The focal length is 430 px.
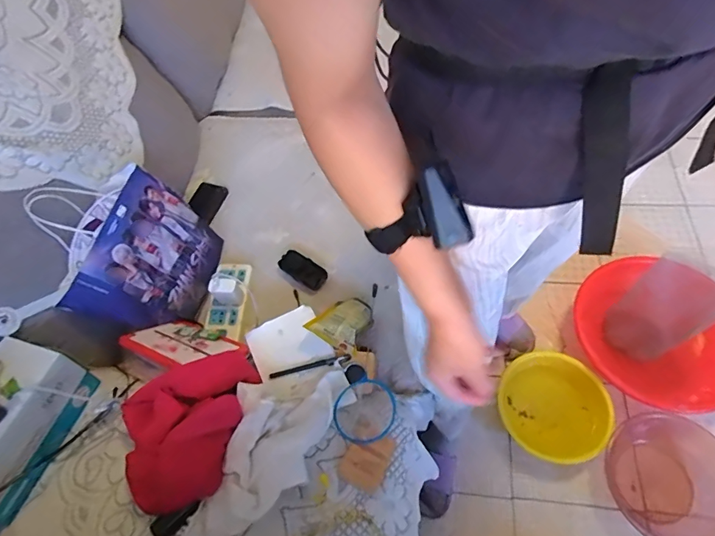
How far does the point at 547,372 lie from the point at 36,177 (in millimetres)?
1174

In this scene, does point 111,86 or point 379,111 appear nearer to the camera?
point 379,111

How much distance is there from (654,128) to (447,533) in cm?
97.6

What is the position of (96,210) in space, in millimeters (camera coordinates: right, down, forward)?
(-455, -100, 753)

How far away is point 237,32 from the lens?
4.361ft

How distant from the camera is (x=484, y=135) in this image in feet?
1.26

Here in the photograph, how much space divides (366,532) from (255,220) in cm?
68.4

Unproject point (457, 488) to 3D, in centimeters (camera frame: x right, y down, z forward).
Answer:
(24.5, 53.8, 105.6)

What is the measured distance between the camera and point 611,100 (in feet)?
1.11

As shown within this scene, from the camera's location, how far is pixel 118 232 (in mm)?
748

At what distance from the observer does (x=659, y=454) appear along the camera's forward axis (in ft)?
3.44

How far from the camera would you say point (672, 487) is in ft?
3.32

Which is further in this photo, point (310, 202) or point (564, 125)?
point (310, 202)

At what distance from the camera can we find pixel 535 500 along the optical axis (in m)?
1.03

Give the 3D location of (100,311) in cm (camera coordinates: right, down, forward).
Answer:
(-44.1, 7.5, 74.3)

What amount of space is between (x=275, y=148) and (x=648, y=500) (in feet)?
4.06

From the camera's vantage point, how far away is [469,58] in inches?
13.67

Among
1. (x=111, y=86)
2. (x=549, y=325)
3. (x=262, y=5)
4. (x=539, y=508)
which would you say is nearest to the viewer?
(x=262, y=5)

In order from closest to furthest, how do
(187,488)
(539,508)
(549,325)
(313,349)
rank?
(187,488)
(313,349)
(539,508)
(549,325)

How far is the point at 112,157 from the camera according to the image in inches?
33.03

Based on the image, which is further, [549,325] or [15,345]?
[549,325]

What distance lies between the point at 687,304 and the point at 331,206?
2.680 feet

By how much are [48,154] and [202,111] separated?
53.4 centimetres
